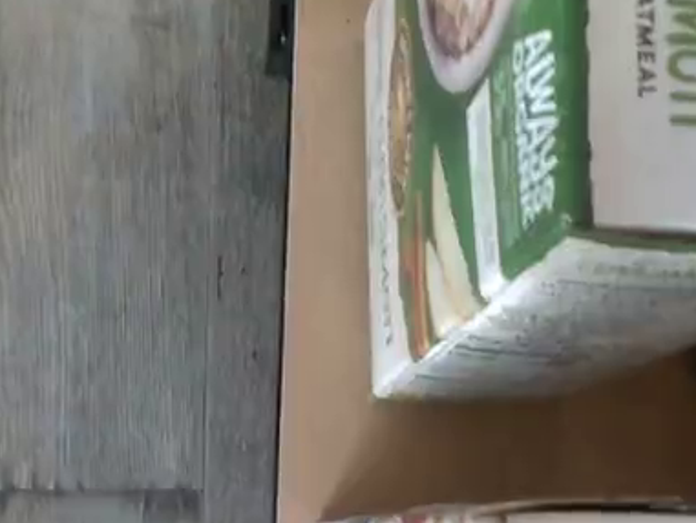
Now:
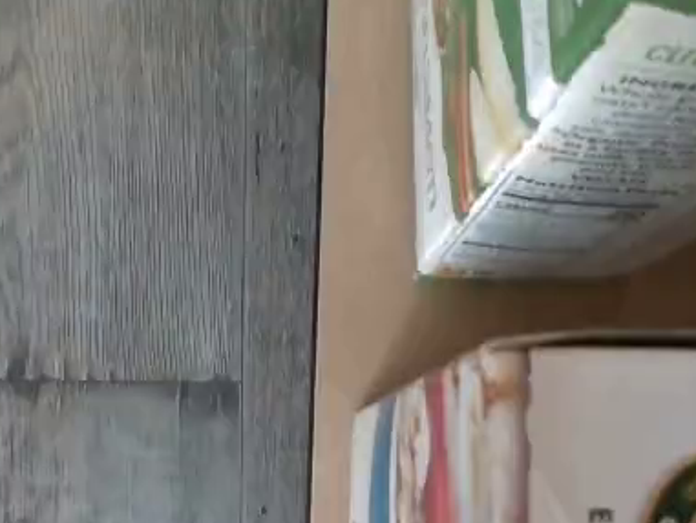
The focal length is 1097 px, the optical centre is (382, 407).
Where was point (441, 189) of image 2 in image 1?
[397, 329]
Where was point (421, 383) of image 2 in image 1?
[397, 520]
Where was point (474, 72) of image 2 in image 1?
[429, 242]
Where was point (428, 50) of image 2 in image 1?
[384, 206]
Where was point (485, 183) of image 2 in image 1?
[439, 337]
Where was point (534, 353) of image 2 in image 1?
[510, 519]
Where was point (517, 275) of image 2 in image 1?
[466, 399]
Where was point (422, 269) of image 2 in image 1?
[378, 393]
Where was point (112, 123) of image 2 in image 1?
[82, 248]
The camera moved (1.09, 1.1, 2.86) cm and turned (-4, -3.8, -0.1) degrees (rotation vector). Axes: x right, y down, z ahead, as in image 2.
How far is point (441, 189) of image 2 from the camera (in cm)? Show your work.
Match in image 1: (397, 329)
Lens distortion: small
Corrected for the turn = (397, 329) rotated by (4, 3.8, 0.1) degrees = (471, 251)
Disparity in y = 251 - 189 = 62 px
Pixels from centre = 251 - 407 = -156 px
Depth = (focal length × move down - pixels from centre × move ahead) / disparity = (1097 × 1.1 - (-156) × 2.86) / 62 = (1206.7 - (-446.16)) / 62 = 1652.86 / 62 = 26.7 cm
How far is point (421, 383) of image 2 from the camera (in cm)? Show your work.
Match in image 1: (397, 520)
Lens distortion: small
Corrected for the turn = (397, 520) rotated by (4, 3.8, 0.1) degrees = (470, 443)
Disparity in y = 443 - 383 = 60 px
Pixels from centre = 443 - 407 = 36 px
Depth = (focal length × move down - pixels from centre × move ahead) / disparity = (1097 × 1.1 - 36 × 2.86) / 60 = (1206.7 - 102.96) / 60 = 1103.74 / 60 = 18.4 cm
